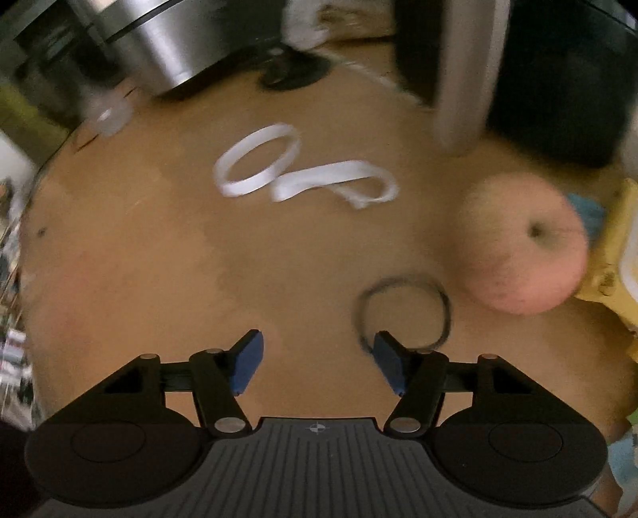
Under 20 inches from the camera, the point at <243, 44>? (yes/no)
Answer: yes
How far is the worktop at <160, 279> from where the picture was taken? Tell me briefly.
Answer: Estimated at 9.3 inches.
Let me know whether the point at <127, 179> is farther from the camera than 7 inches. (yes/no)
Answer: yes
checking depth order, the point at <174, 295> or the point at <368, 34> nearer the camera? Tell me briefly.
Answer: The closer one is the point at <174, 295>.
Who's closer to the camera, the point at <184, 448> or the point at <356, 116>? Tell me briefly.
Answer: The point at <184, 448> is nearer.
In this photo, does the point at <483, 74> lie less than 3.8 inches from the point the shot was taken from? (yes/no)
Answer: no
